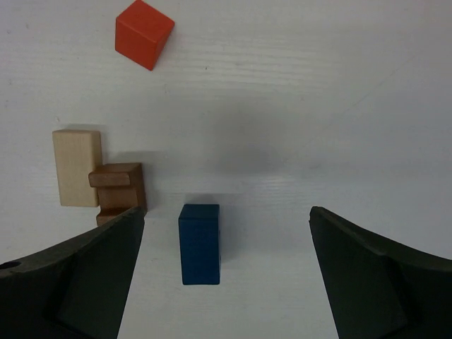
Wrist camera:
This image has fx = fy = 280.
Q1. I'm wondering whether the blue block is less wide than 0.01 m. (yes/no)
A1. No.

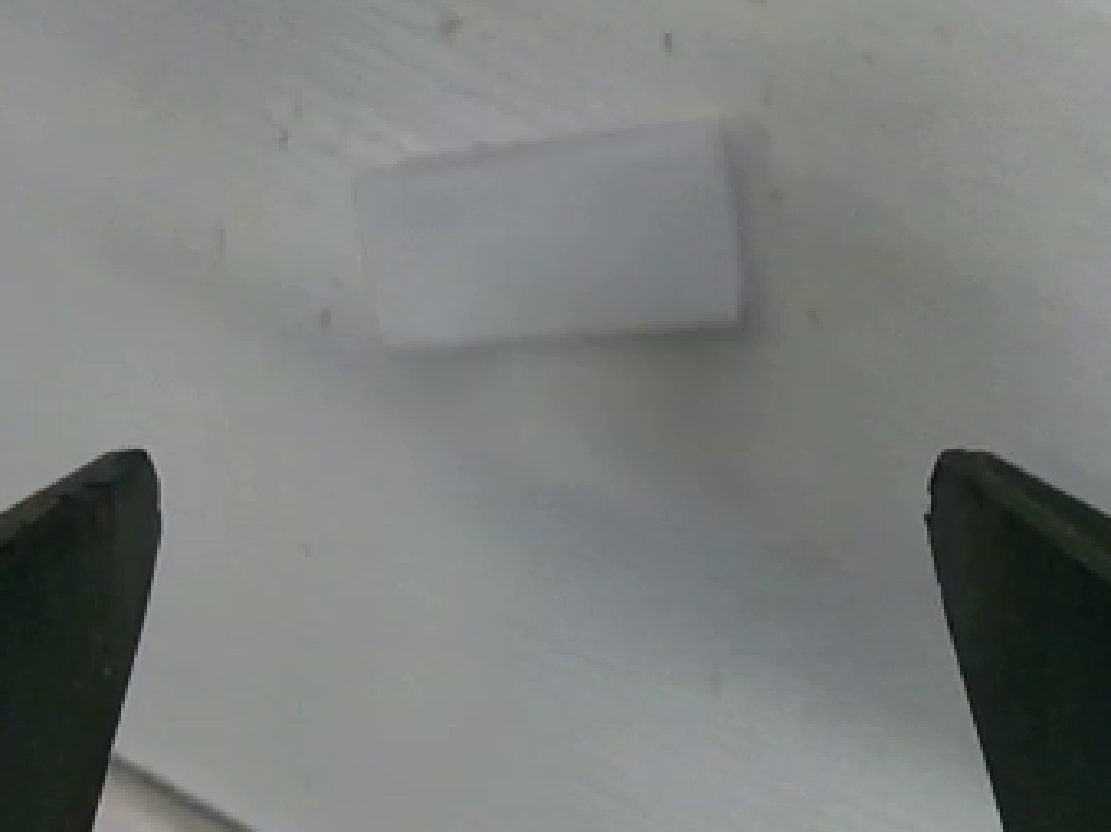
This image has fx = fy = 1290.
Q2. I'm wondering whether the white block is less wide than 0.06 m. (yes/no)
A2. Yes.

